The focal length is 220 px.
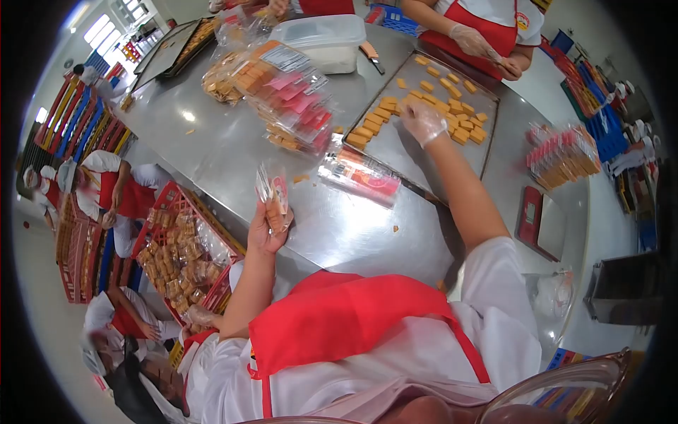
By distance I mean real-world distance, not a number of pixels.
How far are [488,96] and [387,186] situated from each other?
488mm

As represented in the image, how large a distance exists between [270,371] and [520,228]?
0.57 meters

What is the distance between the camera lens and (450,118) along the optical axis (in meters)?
0.46

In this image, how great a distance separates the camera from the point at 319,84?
29.4 centimetres

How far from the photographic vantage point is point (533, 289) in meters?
0.36

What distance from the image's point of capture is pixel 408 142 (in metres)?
0.45

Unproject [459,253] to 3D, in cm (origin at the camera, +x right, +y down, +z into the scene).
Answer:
(25.0, 8.4, 41.4)

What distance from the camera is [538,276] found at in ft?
1.19

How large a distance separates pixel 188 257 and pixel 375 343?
3.871 feet

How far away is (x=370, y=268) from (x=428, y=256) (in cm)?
11.9

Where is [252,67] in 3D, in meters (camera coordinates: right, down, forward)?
(-0.139, -0.224, 0.254)

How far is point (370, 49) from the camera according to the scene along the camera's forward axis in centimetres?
50.2

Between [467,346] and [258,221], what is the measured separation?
36.5cm

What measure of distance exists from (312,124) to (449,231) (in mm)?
347

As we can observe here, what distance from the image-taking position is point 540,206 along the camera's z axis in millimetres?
381

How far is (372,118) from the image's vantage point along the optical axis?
442 millimetres

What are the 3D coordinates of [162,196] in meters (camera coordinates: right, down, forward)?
(-1.153, -0.110, 1.019)

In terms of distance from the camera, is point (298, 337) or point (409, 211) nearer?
point (298, 337)

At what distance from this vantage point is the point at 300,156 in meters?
0.47
